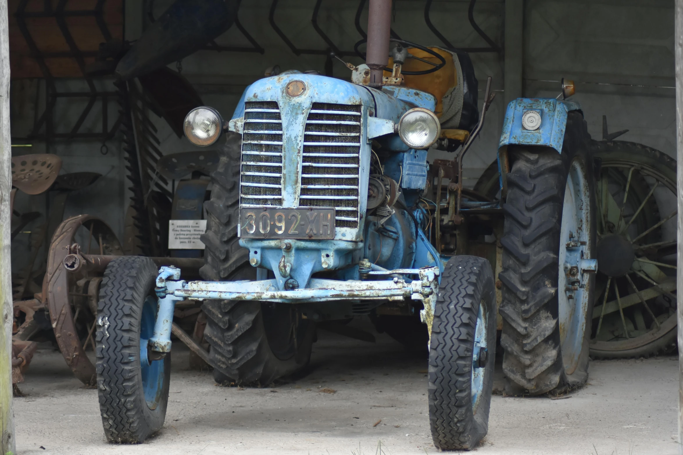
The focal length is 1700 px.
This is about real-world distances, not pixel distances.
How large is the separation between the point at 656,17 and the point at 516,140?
6.21 m

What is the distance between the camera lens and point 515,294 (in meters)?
9.41

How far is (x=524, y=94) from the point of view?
16.1 meters

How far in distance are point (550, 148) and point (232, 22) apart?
5509 mm

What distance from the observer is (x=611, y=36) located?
52.0ft

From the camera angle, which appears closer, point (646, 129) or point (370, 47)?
point (370, 47)

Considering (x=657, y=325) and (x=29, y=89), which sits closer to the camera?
(x=657, y=325)

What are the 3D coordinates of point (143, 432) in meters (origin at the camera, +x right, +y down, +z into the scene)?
(-0.87, 0.90, 7.49)

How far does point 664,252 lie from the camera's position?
1395 centimetres

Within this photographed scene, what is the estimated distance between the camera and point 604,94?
52.1ft

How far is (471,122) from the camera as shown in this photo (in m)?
11.7

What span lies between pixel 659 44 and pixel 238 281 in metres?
8.75

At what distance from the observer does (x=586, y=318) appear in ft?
37.2

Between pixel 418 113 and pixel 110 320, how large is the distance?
173cm

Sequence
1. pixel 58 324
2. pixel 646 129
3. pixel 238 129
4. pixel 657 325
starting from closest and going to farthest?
pixel 238 129, pixel 58 324, pixel 657 325, pixel 646 129

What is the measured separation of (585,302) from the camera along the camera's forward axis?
11321 mm

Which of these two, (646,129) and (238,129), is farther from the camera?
(646,129)

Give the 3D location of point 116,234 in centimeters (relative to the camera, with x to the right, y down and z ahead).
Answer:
(-228, 7, 1723)

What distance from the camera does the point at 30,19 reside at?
1699cm

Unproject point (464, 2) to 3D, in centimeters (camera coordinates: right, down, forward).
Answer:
(118, -217, 1635)

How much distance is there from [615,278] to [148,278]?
6629mm

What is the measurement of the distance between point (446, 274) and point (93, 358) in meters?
5.70

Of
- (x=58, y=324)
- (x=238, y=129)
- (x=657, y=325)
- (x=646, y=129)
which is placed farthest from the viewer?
(x=646, y=129)
